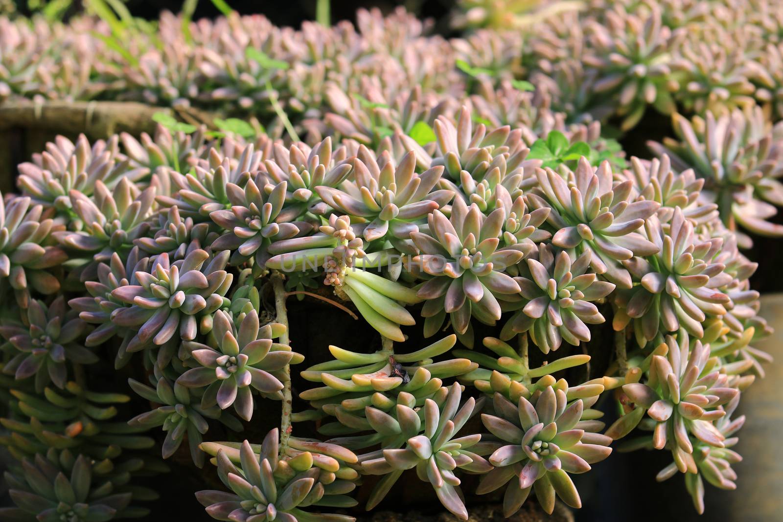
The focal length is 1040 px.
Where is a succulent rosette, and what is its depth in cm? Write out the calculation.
Location: (377, 384)
Endpoints: (297, 414), (469, 359)
Span in pixels = sqrt((469 - 297)^2 + (414 - 359)^2) = 181 px
True span ≈ 8.0 cm
Depth = focal length * true span / span in pixels = 1040 * 8.0 / 181 = 46.0 cm
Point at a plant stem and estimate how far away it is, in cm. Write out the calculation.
Location: (287, 367)
Endpoints: (277, 271), (285, 453)
Span in pixels = sqrt((285 - 277)^2 + (453 - 271)^2) = 182 px
True span ≈ 8.3 cm
Depth = focal length * true span / span in pixels = 1040 * 8.3 / 182 = 47.4 cm
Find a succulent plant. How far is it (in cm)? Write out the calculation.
Location: (465, 267)
Endpoints: (456, 331), (474, 204)
Span in pixels = sqrt((474 - 456)^2 + (331 - 204)^2) = 128 px
True span ≈ 5.6 cm
Depth = focal length * true span / span in pixels = 1040 * 5.6 / 128 = 45.5 cm
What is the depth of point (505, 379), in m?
0.464
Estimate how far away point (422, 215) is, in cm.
46.9
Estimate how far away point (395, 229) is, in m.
0.470
